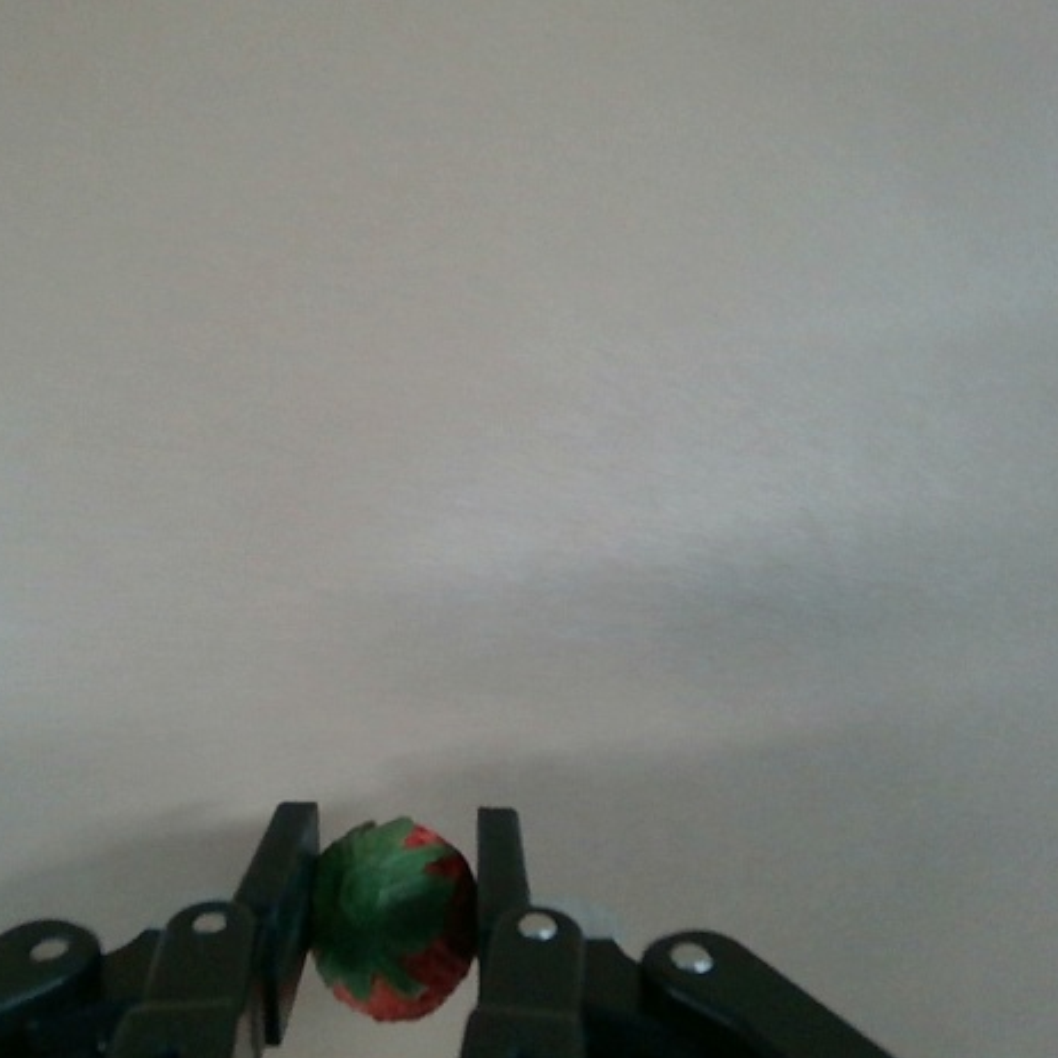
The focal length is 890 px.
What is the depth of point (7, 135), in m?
0.217
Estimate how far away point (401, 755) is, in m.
0.220
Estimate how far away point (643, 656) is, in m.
0.236
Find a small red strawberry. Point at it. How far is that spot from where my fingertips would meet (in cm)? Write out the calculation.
Where the fingertips would meet: pixel (394, 890), depth: about 16.4 cm
Small red strawberry: pixel (391, 917), depth: about 13.8 cm
Forward = object depth - fingertip depth = 13.8 - 16.4 = -2.6 cm
Right of the fingertips: about 0.1 cm
Down from the fingertips: about -0.6 cm
Straight-line distance = sqrt(forward^2 + right^2 + down^2) = sqrt((-2.6)^2 + 0.1^2 + (-0.6)^2) = 2.7 cm
